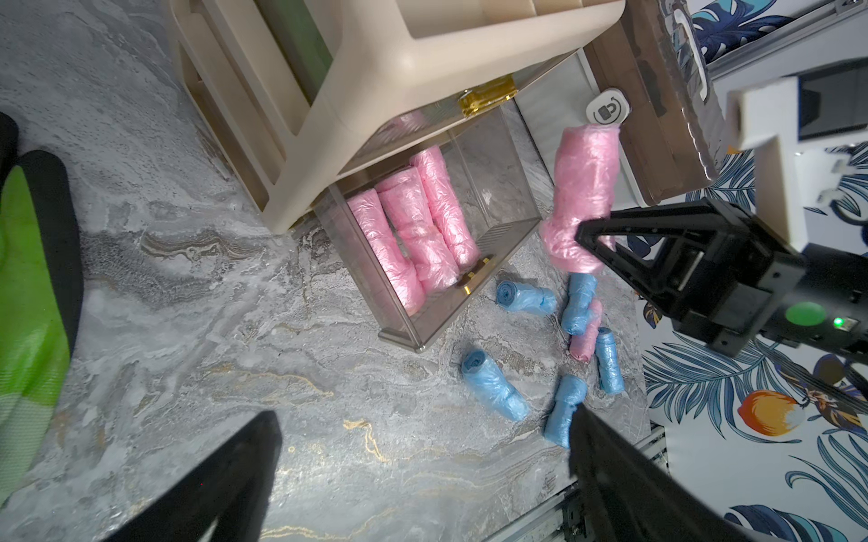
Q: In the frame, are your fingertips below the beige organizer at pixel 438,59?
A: Yes.
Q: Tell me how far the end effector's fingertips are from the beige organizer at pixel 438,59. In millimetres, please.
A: Roughly 110 mm.
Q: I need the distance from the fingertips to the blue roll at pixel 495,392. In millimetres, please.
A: Roughly 321 mm.
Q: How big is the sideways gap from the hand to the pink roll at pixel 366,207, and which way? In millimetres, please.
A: 47 mm to the left.
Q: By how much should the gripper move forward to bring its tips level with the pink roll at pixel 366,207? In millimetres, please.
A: Roughly 164 mm.
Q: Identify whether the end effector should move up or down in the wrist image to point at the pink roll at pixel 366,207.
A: Up.
